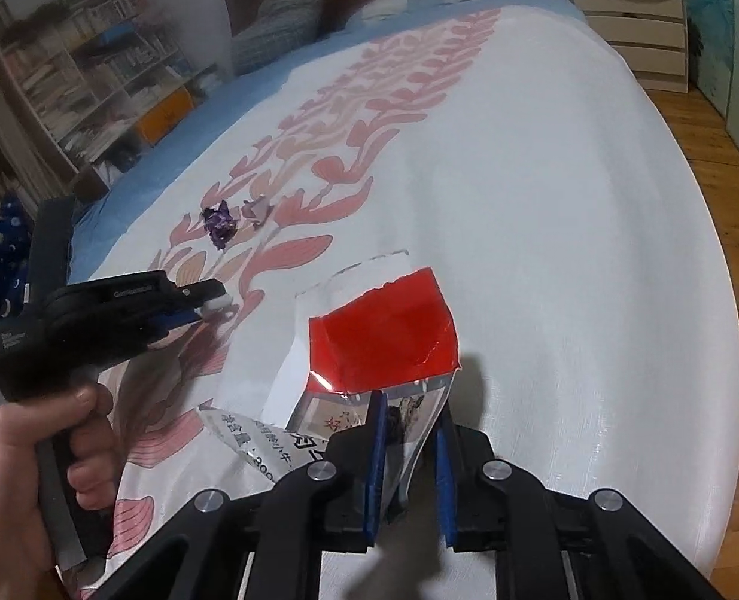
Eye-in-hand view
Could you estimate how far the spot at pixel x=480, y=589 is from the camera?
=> Around 84mm.
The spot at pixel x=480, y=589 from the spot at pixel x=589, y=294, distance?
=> Around 125mm.
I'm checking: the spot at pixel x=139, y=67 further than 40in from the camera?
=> Yes.
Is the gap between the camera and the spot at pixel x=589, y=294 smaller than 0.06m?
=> No.
